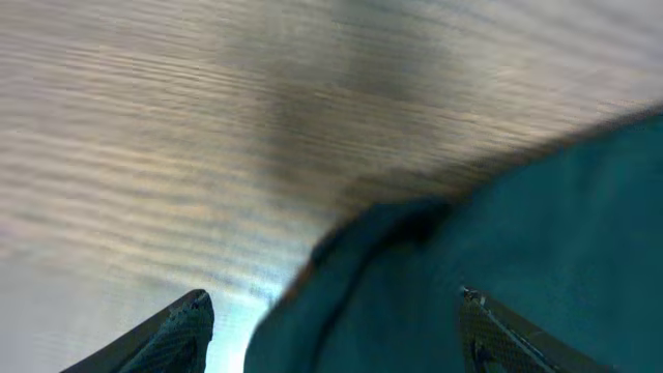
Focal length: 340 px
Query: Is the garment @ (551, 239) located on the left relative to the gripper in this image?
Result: No
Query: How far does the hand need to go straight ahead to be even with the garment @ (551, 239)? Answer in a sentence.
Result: In the gripper's forward direction, the gap from the tips to the garment @ (551, 239) measures 10.6 centimeters.
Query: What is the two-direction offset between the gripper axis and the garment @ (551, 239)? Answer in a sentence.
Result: Move the gripper 13.9 centimeters to the right and 5.2 centimeters down.
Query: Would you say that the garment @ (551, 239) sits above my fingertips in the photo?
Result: Yes.
